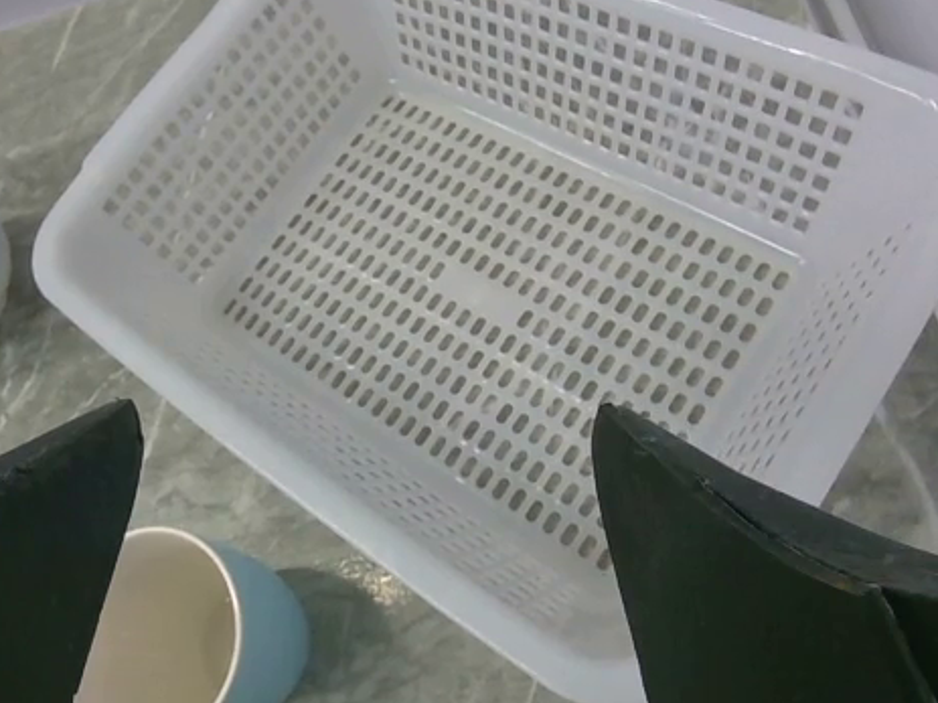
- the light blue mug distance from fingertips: 11.1 inches
